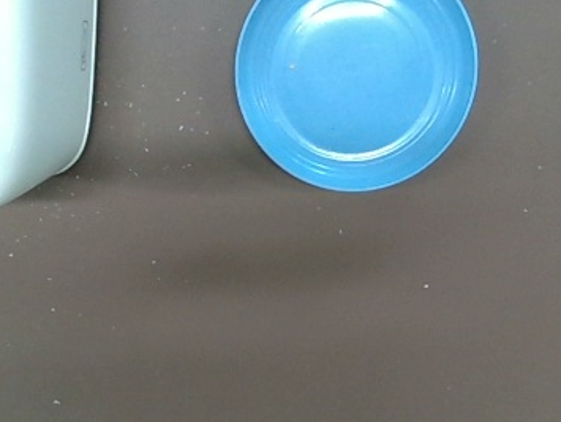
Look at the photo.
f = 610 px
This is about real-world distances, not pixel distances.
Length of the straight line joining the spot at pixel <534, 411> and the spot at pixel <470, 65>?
36.3 cm

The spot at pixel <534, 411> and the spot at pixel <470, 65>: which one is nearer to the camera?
the spot at pixel <470, 65>

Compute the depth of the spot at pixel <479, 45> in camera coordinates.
52.0 cm

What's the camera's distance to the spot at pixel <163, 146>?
53.6 cm

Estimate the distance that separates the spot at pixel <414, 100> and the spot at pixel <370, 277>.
16.9 cm

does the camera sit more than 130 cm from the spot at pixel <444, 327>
no

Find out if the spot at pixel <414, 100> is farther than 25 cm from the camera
yes

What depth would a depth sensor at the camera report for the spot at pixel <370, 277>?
57.7 cm

